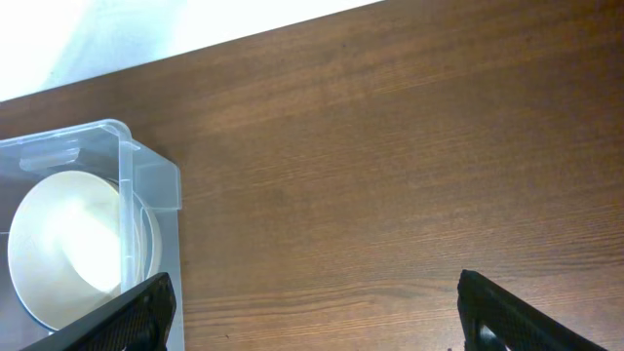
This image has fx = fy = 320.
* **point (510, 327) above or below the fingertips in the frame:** below
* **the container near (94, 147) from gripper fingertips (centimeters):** 41.0
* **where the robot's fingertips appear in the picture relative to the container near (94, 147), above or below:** below
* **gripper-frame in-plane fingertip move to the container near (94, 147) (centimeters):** left 27.3 and down 6.2
